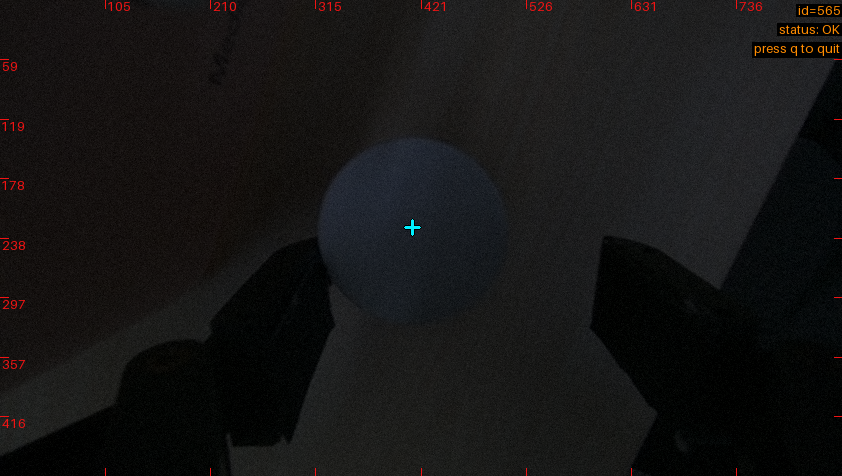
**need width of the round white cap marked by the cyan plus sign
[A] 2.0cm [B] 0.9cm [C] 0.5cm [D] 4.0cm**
D

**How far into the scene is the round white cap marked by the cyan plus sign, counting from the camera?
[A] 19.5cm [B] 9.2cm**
B

